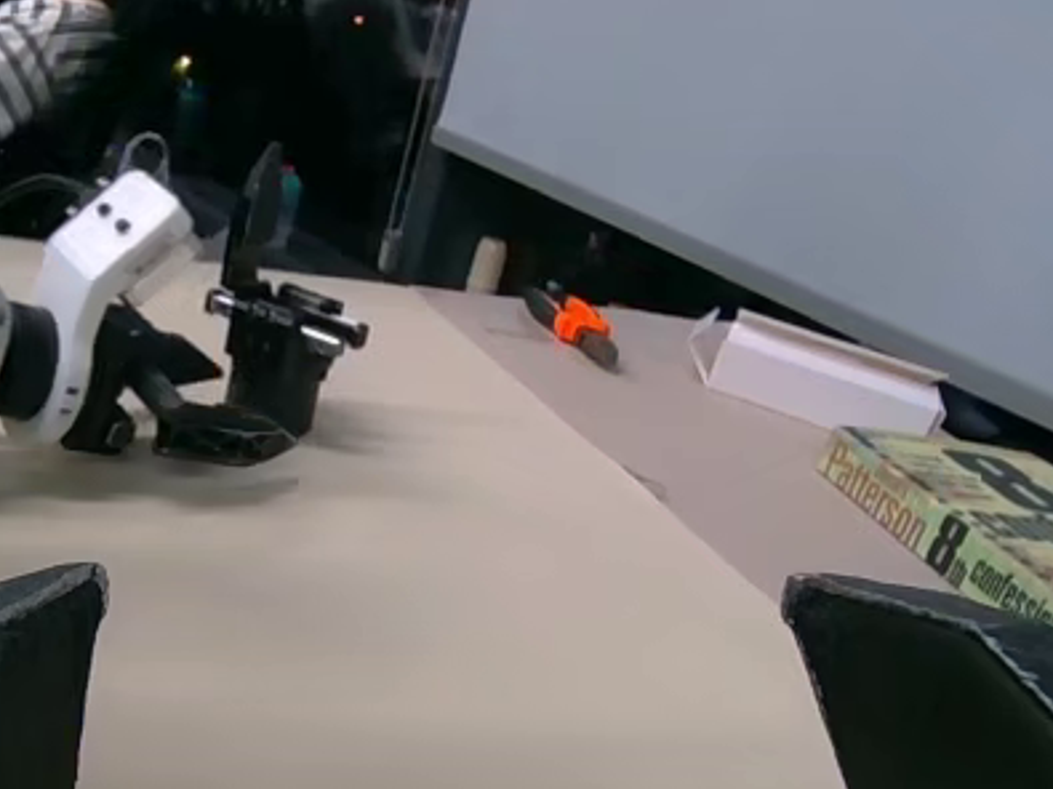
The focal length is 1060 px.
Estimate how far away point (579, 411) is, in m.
0.68
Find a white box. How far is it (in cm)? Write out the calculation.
Pixel: (814, 377)
Endpoints: (690, 338), (939, 417)
Size in the image = sqrt((939 - 690)**2 + (417 - 338)**2) = 261 px
Physical size ~ 19.1 cm
Distance from the camera = focal length * physical size / size in the image = 1060 * 19.1 / 261 = 77.6 cm
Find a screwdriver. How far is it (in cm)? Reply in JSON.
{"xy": [563, 315], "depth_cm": 83.0}
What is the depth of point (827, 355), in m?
0.79
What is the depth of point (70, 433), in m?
0.45
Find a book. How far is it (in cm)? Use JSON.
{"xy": [1014, 531], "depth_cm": 57.3}
